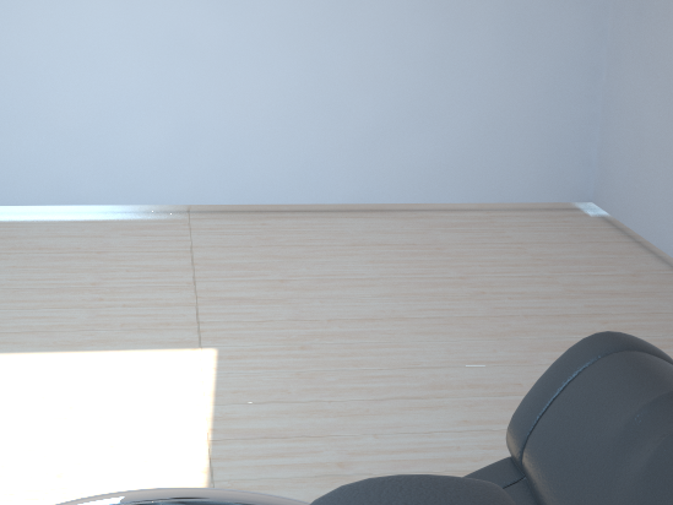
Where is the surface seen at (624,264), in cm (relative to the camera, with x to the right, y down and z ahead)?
(140, 5, 534)

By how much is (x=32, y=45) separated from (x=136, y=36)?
54 cm

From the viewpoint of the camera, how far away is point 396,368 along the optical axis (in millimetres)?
4050

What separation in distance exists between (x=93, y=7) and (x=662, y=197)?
303 cm

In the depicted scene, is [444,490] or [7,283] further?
[7,283]

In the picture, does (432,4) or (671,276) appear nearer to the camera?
(671,276)

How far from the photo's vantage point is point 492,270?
517cm

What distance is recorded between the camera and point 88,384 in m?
3.81

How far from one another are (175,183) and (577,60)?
7.62ft

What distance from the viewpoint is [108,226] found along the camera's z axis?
5625mm

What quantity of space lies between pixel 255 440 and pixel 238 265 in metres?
1.72

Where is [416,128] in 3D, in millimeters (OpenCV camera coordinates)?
(440, -688, 5988)

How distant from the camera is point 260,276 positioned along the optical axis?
4.96 meters

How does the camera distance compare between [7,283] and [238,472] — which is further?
[7,283]

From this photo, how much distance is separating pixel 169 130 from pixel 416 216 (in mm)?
1429

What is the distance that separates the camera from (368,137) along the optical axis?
19.6 ft

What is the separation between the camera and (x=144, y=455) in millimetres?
3355

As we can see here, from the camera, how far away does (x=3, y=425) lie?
138 inches

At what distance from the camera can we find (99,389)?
378cm

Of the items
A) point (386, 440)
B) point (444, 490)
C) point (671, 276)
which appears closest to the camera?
point (444, 490)

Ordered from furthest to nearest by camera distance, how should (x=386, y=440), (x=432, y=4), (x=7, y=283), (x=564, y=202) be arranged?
(x=564, y=202)
(x=432, y=4)
(x=7, y=283)
(x=386, y=440)

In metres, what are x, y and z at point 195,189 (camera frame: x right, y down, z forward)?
(-0.77, -0.34, 5.90)

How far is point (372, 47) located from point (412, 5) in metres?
0.31
